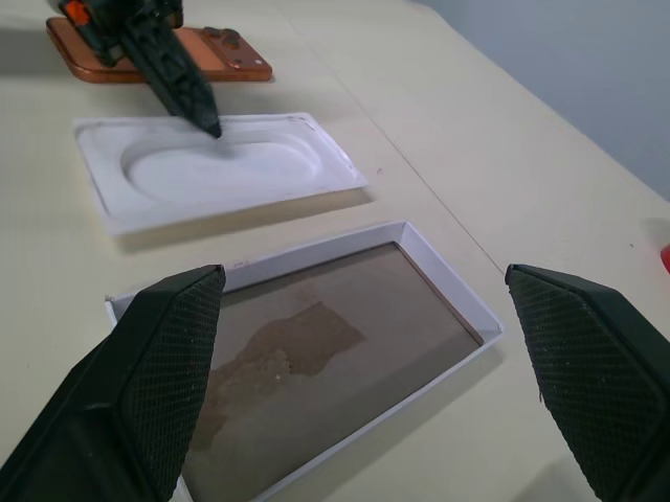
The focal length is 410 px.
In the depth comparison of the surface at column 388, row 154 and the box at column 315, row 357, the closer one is the box at column 315, row 357.
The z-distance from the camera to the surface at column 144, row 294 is 0.075 m.
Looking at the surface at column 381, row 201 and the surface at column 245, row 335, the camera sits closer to the surface at column 245, row 335.
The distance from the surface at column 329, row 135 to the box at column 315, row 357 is 0.202 m.
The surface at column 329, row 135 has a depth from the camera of 0.341 m.
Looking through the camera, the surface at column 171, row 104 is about 0.265 m away.
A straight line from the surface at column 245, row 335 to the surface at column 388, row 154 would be 0.233 m long.
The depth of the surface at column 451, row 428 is 0.198 m.
